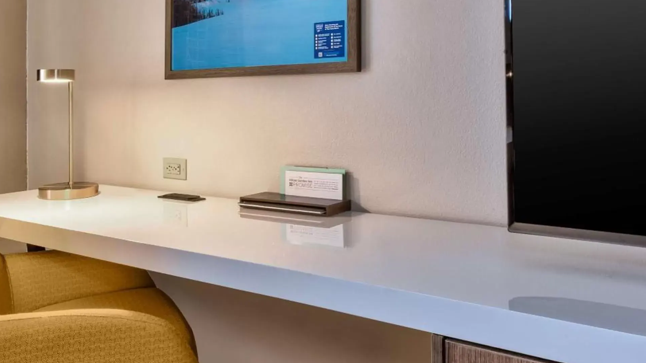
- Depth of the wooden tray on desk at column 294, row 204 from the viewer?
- about 1.80 m
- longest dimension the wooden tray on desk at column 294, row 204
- about 0.31 m
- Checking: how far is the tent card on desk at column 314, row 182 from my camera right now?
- about 1.92 m
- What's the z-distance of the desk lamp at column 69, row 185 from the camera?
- about 2.26 m
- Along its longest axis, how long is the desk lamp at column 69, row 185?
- about 0.43 m
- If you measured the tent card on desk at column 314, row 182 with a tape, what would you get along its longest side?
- about 0.19 m
